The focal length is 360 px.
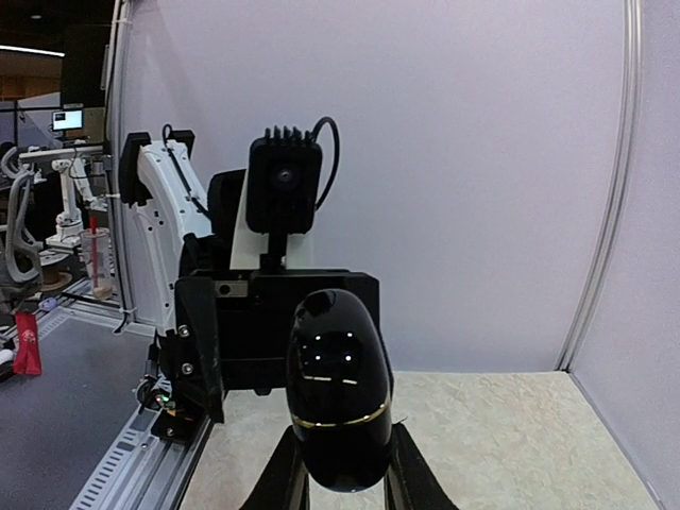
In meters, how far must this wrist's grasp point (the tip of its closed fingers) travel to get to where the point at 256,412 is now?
0.510

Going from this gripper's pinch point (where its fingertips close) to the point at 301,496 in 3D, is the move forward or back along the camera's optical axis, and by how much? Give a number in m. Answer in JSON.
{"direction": "back", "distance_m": 0.019}

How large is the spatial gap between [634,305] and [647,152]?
0.292m

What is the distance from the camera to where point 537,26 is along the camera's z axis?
509 mm

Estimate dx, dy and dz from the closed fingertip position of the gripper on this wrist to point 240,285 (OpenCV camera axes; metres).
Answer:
(-0.058, -0.035, 0.105)

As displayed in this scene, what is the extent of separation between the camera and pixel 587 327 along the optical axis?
670mm

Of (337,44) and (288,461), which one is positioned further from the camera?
(337,44)

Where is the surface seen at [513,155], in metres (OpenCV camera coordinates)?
(0.315, -0.179, 0.596)

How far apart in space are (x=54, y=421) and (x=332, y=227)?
1.971ft

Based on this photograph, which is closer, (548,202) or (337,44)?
(337,44)

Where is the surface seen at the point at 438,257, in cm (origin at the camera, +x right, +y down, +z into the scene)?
(18.2, 0.8, 66.7)

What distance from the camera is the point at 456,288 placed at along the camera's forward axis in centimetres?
68.6

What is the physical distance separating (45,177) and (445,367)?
11.275 feet

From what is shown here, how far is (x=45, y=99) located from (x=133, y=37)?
413.4 centimetres

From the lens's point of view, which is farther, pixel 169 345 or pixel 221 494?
pixel 169 345

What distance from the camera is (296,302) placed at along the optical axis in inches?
7.80

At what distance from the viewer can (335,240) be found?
2.186 ft

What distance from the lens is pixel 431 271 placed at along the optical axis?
676 millimetres

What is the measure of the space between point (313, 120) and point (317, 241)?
219mm

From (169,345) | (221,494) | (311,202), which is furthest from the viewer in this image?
(169,345)

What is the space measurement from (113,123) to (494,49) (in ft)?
2.406

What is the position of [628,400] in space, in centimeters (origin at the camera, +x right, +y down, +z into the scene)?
(53.2, 27.2, 48.7)

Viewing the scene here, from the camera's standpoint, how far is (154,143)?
40.3 cm

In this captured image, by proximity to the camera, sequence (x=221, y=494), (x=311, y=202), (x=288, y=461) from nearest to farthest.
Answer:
(x=288, y=461), (x=311, y=202), (x=221, y=494)

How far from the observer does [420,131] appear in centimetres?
59.4

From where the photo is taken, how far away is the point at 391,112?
58.5 centimetres

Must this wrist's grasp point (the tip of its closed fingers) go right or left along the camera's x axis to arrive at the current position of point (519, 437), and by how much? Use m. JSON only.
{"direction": "right", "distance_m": 0.297}
